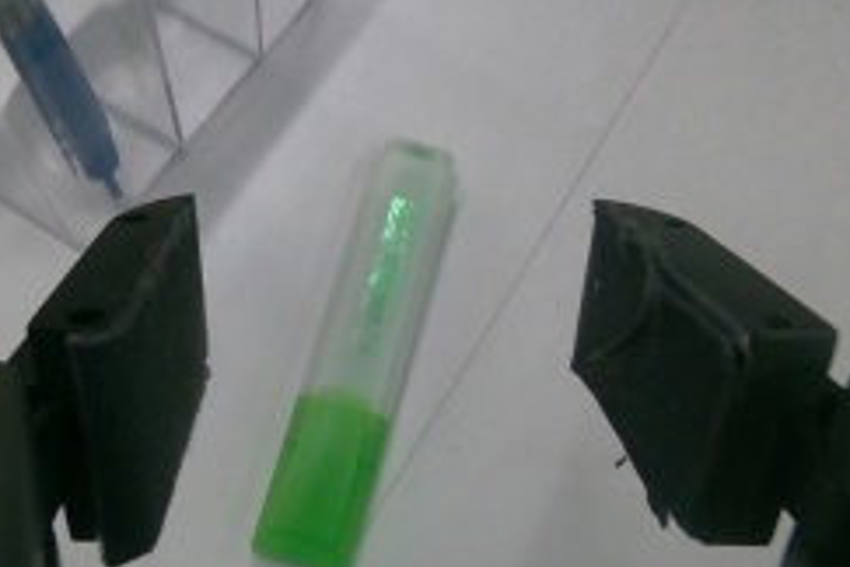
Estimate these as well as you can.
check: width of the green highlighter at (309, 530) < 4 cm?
yep
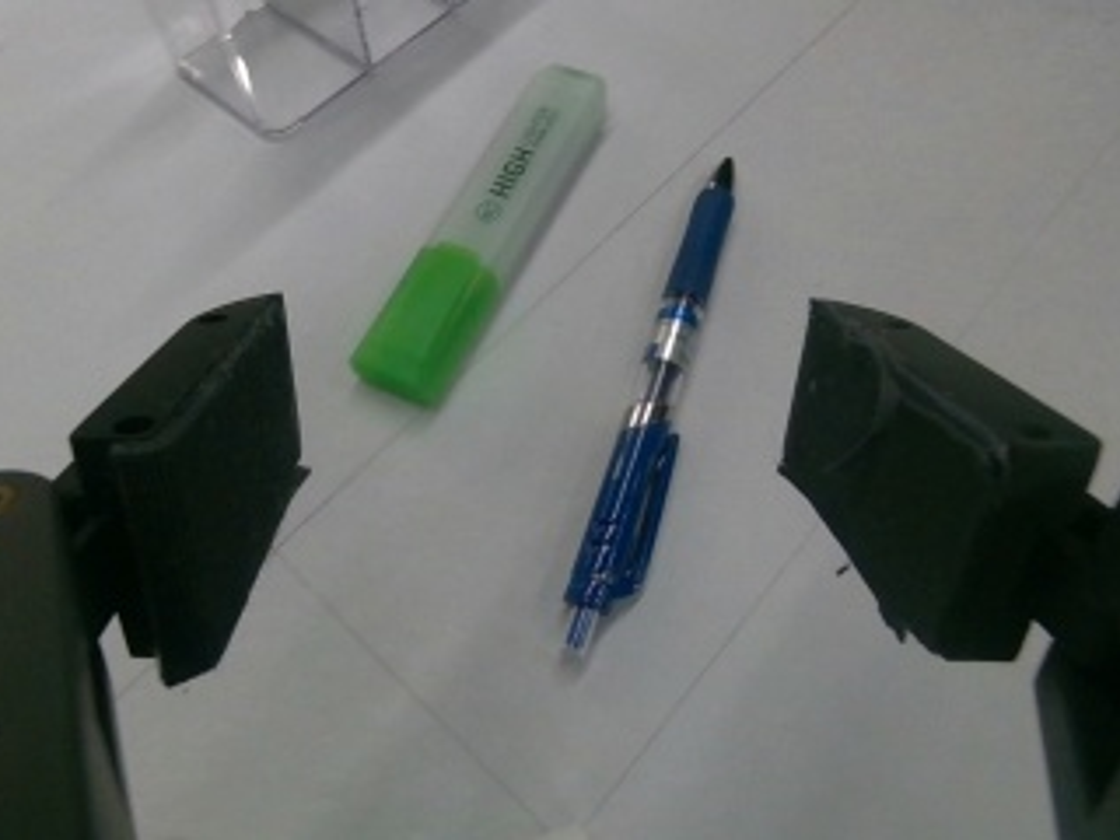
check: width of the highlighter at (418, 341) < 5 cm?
yep
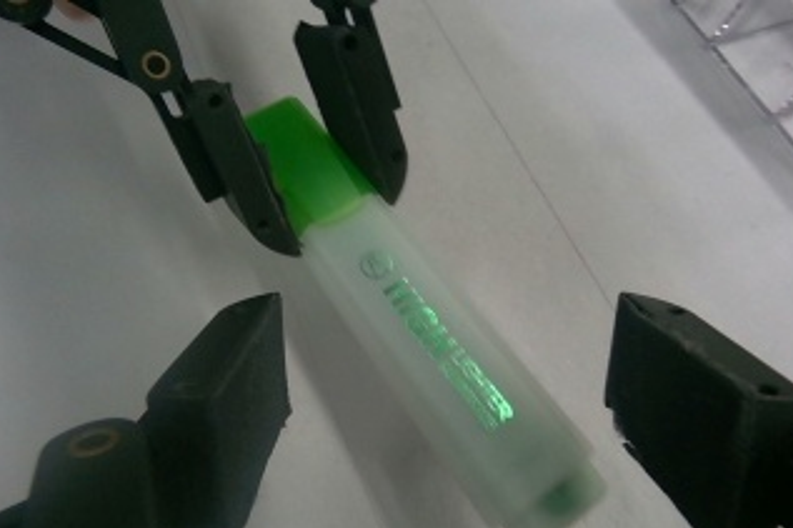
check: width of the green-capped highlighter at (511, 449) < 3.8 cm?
yep
